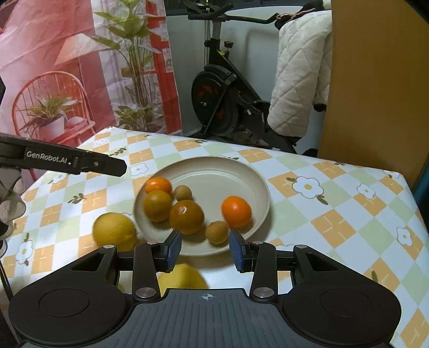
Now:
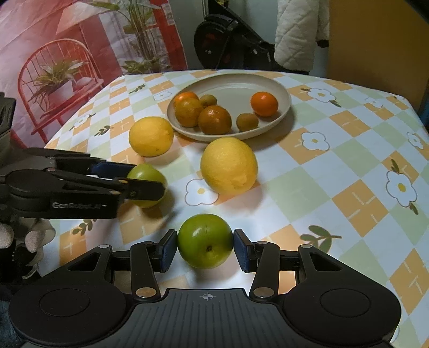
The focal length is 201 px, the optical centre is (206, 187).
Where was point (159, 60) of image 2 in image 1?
[153, 108]
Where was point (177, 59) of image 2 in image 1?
[171, 110]
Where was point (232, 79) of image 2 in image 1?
[211, 164]
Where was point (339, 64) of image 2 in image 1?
[333, 136]
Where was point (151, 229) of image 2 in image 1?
hidden
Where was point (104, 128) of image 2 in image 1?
[78, 195]
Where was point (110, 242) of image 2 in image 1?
hidden
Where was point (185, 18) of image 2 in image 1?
[186, 65]
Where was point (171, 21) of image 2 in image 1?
[170, 68]
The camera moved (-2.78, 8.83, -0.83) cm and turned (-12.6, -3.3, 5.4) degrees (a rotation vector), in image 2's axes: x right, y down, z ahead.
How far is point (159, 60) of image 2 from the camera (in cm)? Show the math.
Same point in image 1: (153, 108)
Lens distortion: too large to triangulate
Depth by eye ≈ 94.6 cm
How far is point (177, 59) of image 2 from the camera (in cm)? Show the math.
Same point in image 1: (171, 110)
Lens distortion: too large to triangulate
Depth by eye ≈ 100.6 cm
